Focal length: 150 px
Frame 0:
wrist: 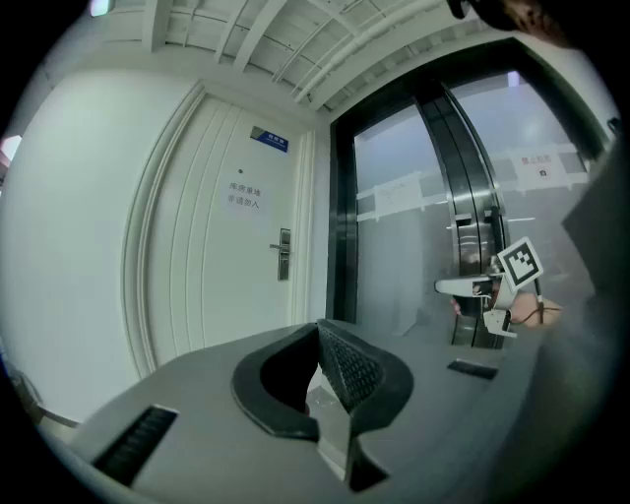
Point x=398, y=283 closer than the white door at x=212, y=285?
No.
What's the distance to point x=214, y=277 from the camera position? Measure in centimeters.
66.4 centimetres.
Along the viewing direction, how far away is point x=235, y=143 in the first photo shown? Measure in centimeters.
76.0 centimetres.
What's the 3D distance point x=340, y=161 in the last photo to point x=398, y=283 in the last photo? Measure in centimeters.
114.8 centimetres.
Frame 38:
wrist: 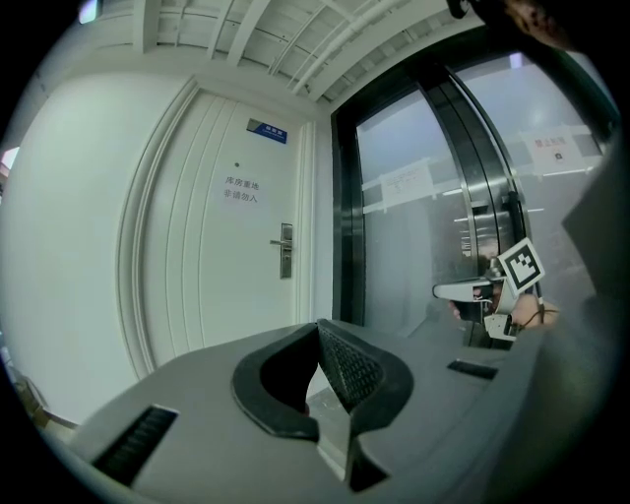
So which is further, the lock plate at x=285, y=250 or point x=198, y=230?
The lock plate at x=285, y=250.
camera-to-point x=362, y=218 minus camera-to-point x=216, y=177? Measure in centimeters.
41.0 centimetres.
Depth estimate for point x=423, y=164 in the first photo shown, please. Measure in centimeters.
77.1 centimetres.
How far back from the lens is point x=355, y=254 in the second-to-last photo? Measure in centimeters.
111.9 centimetres.
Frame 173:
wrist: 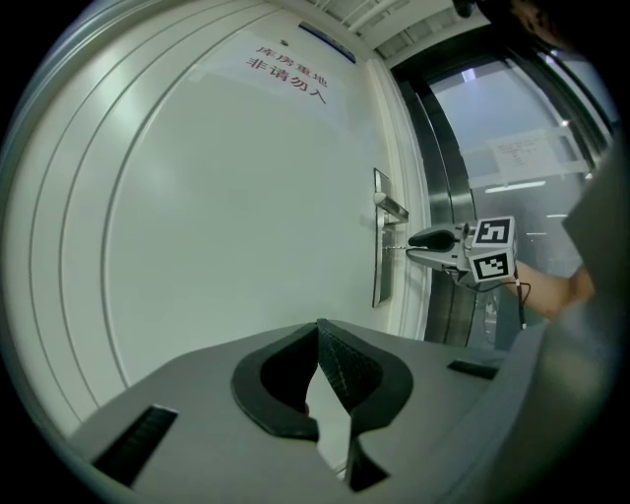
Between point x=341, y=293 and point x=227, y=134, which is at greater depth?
Point x=341, y=293.
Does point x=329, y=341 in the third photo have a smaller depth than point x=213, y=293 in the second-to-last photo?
Yes.
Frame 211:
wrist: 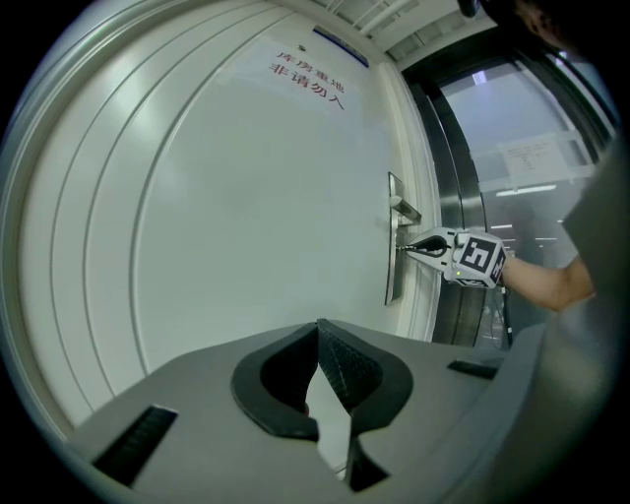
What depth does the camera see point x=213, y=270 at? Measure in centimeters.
14.6 centimetres.
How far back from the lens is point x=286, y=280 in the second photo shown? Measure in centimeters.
87.5 centimetres.
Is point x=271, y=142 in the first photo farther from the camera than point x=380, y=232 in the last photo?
Yes.
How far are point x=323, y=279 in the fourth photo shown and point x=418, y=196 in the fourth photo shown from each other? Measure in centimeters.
38.4 centimetres.
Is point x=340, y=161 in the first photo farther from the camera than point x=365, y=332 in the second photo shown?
Yes.
